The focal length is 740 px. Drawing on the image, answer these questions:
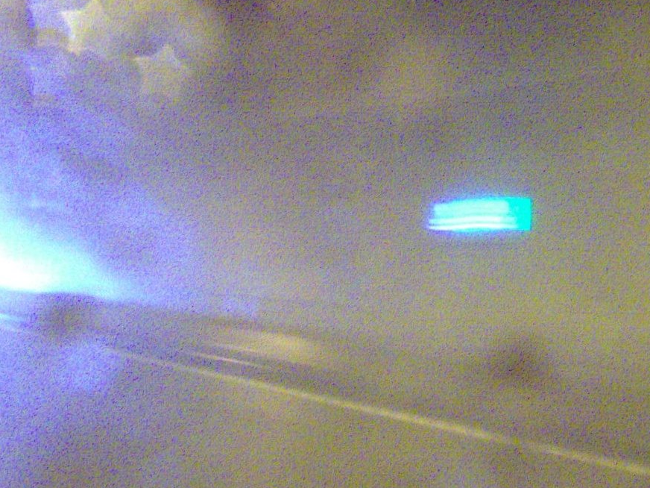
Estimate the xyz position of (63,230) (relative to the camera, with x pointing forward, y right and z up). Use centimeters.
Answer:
(1403, -471, 24)

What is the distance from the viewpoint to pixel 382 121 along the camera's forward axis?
8009 millimetres

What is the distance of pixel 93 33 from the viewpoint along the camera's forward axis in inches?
469

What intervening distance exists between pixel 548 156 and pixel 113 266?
801 centimetres

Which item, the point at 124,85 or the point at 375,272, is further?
the point at 124,85

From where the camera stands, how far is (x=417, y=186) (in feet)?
25.3

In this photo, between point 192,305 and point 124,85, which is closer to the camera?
point 192,305

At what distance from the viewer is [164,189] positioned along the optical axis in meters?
11.4

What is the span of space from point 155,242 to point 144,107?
200cm

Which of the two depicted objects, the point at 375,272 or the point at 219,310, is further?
the point at 219,310

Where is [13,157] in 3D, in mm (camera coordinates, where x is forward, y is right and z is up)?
(15446, -6178, 1708)

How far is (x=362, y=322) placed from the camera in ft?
26.8

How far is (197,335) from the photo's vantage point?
34.0ft

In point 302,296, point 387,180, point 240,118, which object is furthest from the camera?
point 240,118

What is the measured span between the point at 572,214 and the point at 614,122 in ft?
2.89

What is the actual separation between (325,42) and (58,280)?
25.3ft

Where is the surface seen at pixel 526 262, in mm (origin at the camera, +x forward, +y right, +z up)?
(6738, 1867, -166)

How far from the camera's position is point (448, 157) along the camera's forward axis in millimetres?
7433

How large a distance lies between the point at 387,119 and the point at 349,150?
27.5 inches

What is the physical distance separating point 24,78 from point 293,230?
7792 millimetres

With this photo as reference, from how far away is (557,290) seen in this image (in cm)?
648

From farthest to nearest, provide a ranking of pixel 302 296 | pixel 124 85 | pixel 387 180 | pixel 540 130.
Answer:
pixel 124 85 → pixel 302 296 → pixel 387 180 → pixel 540 130

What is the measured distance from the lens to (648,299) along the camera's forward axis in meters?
5.91
